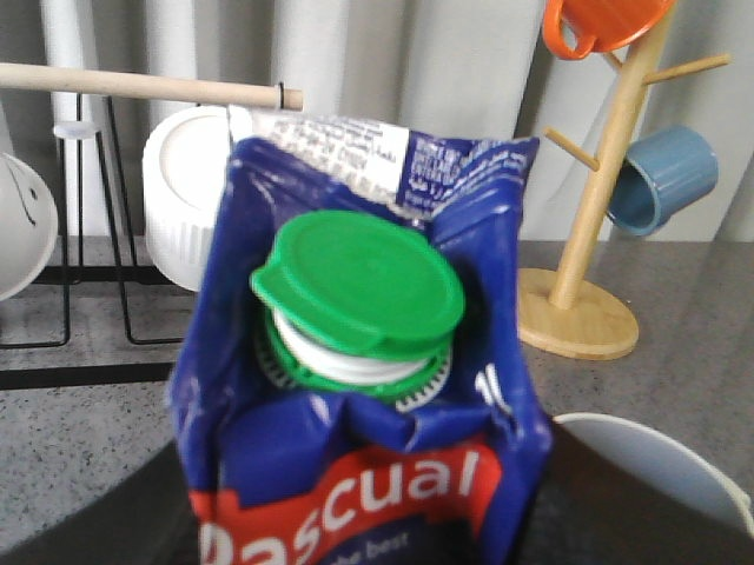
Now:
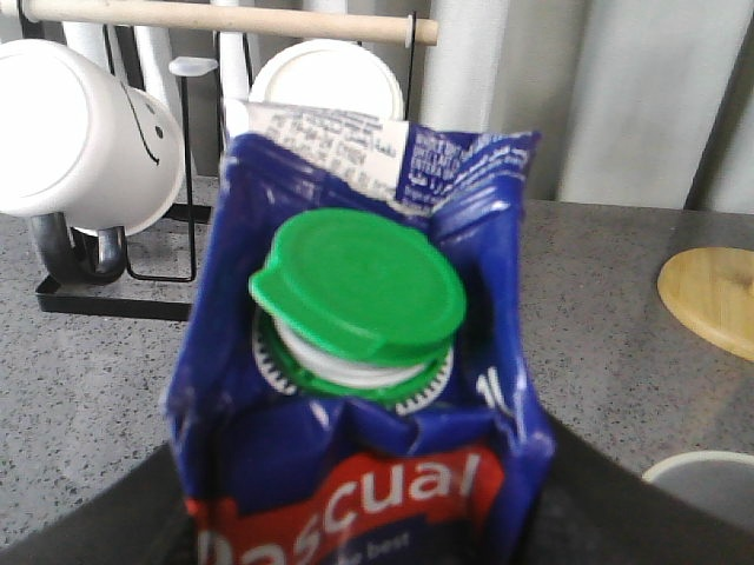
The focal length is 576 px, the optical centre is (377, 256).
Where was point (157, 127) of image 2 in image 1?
[31, 189]
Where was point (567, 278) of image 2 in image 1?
hidden
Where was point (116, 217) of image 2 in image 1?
out of view
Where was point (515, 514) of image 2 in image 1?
on the gripper
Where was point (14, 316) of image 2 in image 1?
out of view
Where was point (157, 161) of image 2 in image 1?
[34, 224]
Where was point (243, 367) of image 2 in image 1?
on the gripper
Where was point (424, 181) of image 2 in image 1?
moved
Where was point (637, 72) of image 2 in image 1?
[447, 130]
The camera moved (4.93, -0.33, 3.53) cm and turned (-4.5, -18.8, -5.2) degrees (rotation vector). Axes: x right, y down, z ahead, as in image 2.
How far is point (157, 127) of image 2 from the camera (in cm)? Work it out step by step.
Match in image 1: (31, 189)
Lens distortion: small
Corrected for the turn = (31, 189) rotated by (4.5, 18.8, 5.2) degrees = (258, 134)
Disparity in x = 258 - 157 = 101 px
Pixels from centre = 258 - 377 = -119 px
Depth = (focal length * move right - pixels from centre * move ahead) / disparity = (576 * 4.93 - (-119) * 3.53) / 101 = (2839.68 - (-420.07)) / 101 = 3259.75 / 101 = 32.3 cm
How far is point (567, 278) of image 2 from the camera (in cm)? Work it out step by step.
Match in image 1: hidden, so can't triangulate
Depth by eye ~ 43.1 cm
